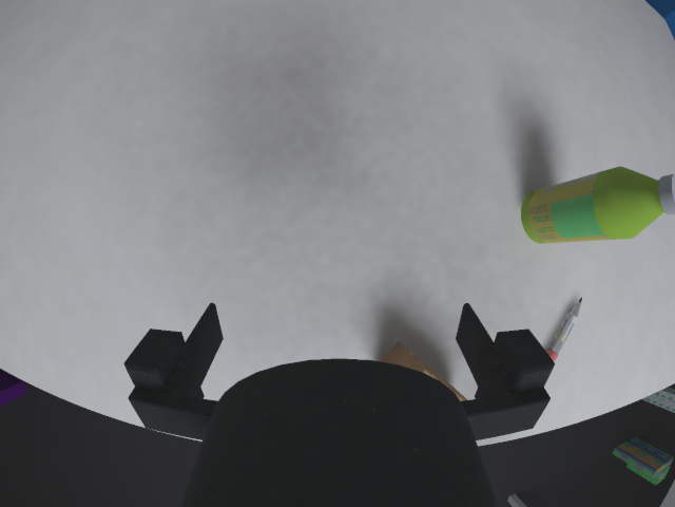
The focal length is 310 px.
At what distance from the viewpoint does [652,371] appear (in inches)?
13.32

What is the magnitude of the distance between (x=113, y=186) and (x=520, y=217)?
0.456m

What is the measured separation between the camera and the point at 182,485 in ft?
3.652

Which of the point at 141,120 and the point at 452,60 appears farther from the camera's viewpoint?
the point at 452,60

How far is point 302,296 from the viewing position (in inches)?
11.49

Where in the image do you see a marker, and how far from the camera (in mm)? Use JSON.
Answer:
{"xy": [564, 332], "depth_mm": 301}

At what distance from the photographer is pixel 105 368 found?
27.3 cm

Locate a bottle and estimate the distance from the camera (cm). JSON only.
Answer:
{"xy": [597, 207], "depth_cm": 19.6}

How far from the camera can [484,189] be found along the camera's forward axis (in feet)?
1.009

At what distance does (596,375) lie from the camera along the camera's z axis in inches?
12.70

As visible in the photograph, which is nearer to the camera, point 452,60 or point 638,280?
point 452,60

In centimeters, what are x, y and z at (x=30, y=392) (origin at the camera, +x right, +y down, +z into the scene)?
(-176.8, 79.8, 103.8)

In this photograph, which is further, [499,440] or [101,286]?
[499,440]

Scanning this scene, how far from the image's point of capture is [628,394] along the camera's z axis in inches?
13.04

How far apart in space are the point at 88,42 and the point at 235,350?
1.541 feet

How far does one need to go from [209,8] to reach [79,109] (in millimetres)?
208

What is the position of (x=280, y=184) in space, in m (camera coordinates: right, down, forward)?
(-0.055, -0.066, 0.291)

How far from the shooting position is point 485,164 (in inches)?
12.13

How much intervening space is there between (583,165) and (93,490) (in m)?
2.461
